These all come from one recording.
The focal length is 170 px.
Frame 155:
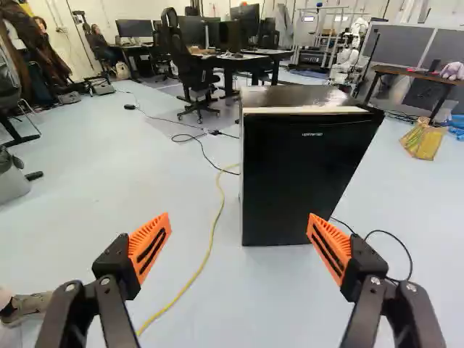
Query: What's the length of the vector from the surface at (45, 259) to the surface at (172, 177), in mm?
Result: ~921 millimetres
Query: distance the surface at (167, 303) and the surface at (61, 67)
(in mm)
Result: ~4914 millimetres
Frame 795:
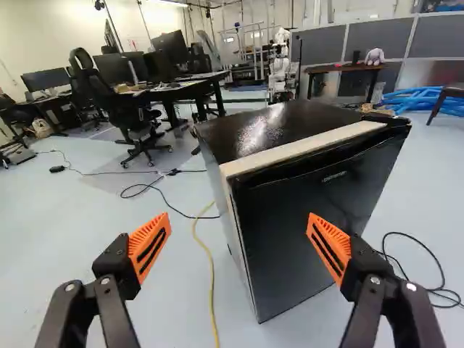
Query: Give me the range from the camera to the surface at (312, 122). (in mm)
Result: ~477 millimetres
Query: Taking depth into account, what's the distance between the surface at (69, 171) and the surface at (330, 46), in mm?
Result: ~4302 millimetres
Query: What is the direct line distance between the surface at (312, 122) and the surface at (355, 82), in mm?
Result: ~3111 millimetres
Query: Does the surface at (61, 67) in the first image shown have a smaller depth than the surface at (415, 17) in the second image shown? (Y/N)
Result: N
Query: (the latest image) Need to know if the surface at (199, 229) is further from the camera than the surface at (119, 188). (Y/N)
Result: N
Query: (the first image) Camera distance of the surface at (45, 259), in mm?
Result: ~965 millimetres
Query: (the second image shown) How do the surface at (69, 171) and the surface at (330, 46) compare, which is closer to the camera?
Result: the surface at (69, 171)
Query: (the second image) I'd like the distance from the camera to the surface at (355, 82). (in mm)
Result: ~2712 millimetres
